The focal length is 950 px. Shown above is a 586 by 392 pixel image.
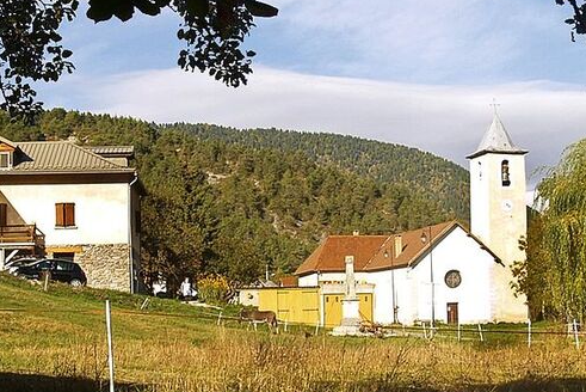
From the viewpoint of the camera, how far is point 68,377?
1112 cm

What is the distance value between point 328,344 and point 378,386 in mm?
3640

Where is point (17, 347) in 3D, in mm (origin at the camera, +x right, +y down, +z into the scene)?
(-4774, 2609, 16107)

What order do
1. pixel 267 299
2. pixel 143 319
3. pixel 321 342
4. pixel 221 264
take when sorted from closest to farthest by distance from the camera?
pixel 321 342
pixel 143 319
pixel 267 299
pixel 221 264

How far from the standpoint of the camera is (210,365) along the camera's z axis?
1153cm

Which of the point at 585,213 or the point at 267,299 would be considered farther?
the point at 267,299

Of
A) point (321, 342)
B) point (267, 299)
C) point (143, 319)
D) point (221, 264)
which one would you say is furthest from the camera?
point (221, 264)

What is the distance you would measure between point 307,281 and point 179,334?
2080 inches

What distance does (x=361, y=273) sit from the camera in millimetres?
67022

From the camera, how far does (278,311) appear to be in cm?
5166

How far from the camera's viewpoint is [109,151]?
47768 millimetres

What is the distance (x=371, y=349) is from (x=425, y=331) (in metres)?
14.2

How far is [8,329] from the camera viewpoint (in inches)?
763

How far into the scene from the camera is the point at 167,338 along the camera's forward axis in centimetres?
1911

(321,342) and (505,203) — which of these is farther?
(505,203)

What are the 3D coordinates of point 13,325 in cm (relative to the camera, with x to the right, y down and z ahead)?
(-596, 276, 1989)

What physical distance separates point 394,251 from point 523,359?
4767cm

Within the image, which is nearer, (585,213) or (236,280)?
(585,213)

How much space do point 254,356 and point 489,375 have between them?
476 centimetres

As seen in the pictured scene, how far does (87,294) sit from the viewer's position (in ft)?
111

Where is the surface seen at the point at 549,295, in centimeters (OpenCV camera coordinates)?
(830, 325, 3079)

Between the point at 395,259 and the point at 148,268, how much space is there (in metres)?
16.1

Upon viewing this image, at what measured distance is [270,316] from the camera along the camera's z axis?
32582 mm
